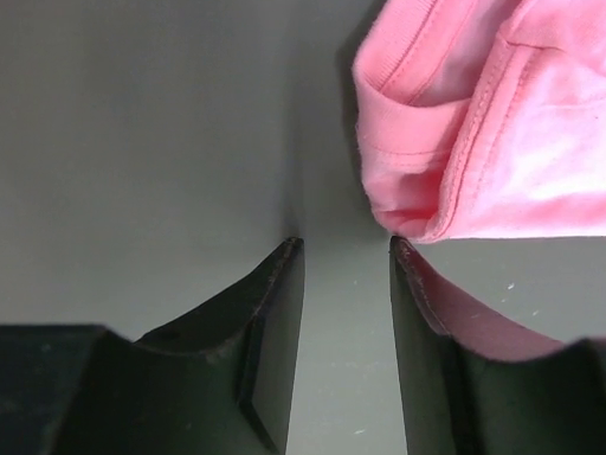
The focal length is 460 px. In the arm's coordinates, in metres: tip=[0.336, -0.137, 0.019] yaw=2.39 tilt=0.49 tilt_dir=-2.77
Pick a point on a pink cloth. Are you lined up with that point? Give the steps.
Pink cloth: at (534, 66)
Spot straight below the gripper: (341, 240)
Gap right in the image ~ 0.048 m
Gap up in the image ~ 0.059 m
Image right, in the arm's axes = (cos(yaw), sin(yaw)) = (cos(2.39), sin(2.39)) = (-0.731, 0.683)
Image up, in the arm's axes = (-sin(yaw), cos(yaw)) = (-0.683, -0.731)
Move = gap right * image right + gap up * image up = 0.048 * (-0.731, 0.683) + 0.059 * (-0.683, -0.731) = (-0.075, -0.010) m
Goal = tip + move = (0.336, -0.137) + (-0.075, -0.010) = (0.261, -0.147) m
Distance to move = sqrt((-0.075)**2 + (-0.010)**2) = 0.076 m
Lined up (within 0.02 m)? 0.076 >= 0.02, so no
